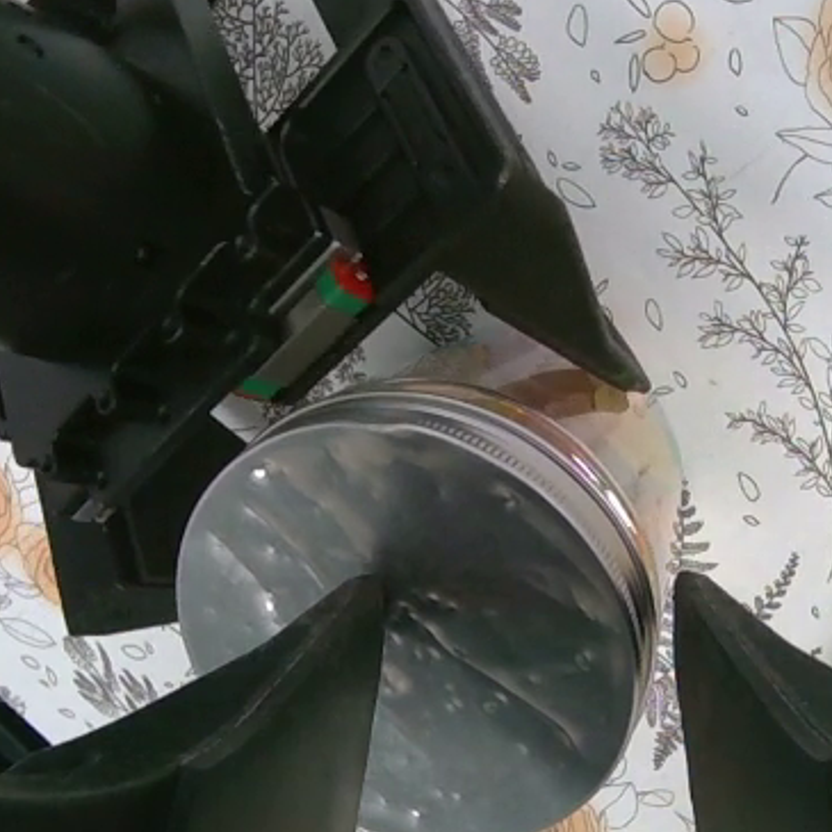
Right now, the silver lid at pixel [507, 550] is 0.014 metres from the gripper tips.
